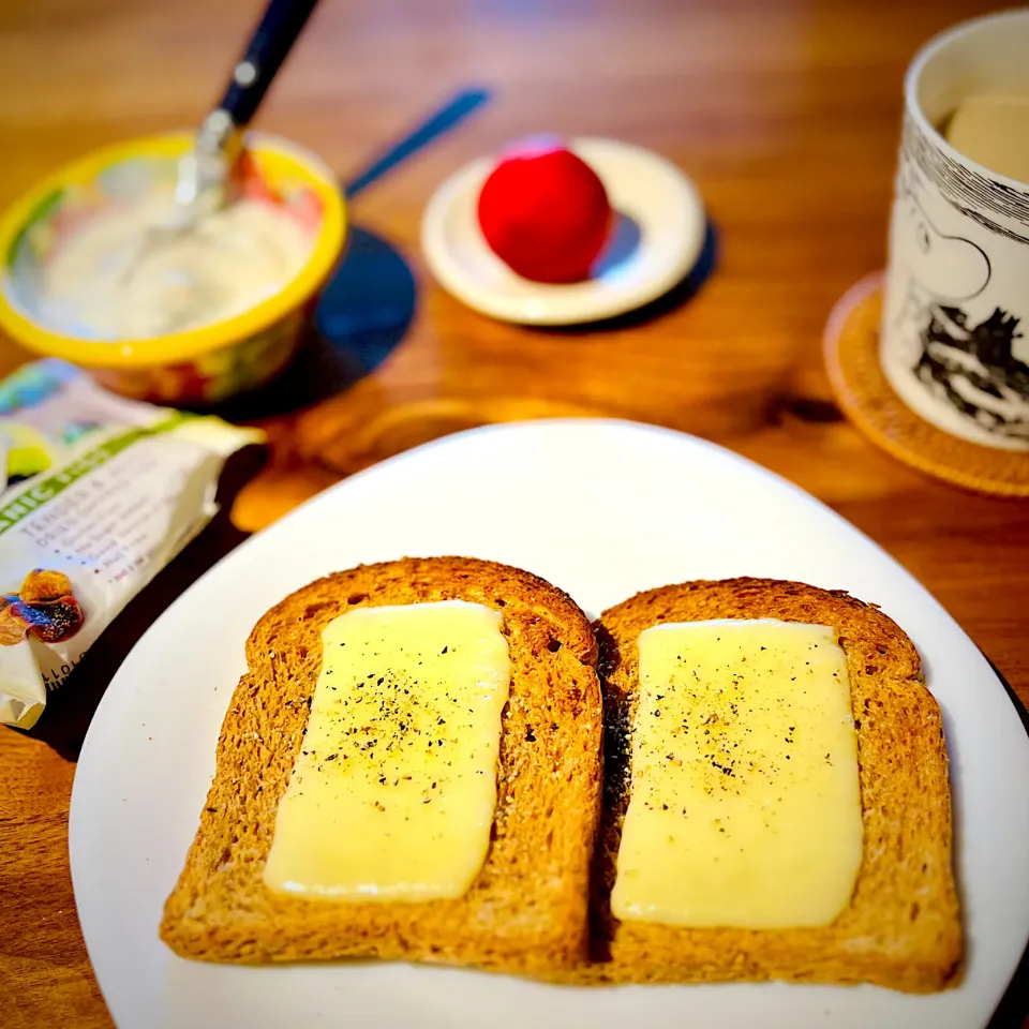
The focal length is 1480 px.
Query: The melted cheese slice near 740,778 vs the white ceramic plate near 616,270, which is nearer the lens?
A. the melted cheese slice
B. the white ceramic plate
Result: A
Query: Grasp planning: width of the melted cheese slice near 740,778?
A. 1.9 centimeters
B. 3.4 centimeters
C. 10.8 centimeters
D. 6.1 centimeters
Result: D
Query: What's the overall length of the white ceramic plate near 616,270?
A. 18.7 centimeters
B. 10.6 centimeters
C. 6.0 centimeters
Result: B
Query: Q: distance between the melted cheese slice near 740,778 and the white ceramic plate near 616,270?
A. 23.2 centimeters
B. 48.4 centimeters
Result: A
